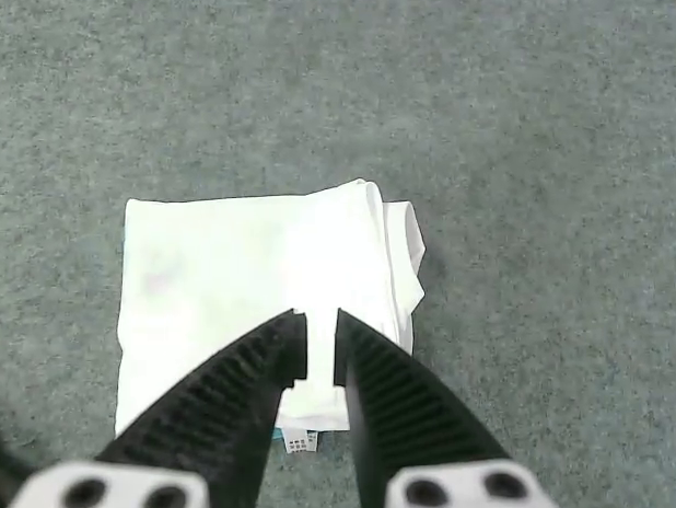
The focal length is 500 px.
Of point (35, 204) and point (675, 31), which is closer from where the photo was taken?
point (35, 204)

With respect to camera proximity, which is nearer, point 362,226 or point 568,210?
point 362,226

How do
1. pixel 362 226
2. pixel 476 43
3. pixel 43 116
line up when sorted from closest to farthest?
1. pixel 362 226
2. pixel 43 116
3. pixel 476 43

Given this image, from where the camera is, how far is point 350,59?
36.7 centimetres

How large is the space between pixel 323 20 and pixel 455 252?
198 mm

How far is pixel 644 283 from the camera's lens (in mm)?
361

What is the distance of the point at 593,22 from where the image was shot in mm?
398

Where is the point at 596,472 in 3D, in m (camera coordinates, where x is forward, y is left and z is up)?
(0.330, -0.170, -0.144)

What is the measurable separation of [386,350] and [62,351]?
0.26 metres

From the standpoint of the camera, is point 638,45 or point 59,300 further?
point 638,45

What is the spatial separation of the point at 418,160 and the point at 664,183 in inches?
7.50

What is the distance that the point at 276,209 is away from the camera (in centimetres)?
30.2

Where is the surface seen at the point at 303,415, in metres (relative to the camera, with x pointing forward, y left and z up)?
(0.264, 0.018, -0.085)

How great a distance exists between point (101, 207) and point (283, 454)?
19.6cm

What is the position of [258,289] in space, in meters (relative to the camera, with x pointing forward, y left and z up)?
(0.288, 0.046, -0.021)

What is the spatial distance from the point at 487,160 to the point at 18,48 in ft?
1.11

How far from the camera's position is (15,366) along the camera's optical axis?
299 millimetres

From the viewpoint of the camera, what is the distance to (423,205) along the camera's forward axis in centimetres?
35.2

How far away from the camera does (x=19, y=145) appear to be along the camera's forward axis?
0.33m

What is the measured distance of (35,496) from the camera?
0.07 meters

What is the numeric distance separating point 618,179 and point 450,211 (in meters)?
0.13

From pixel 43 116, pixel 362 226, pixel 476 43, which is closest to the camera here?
pixel 362 226

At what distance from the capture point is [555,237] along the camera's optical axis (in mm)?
359
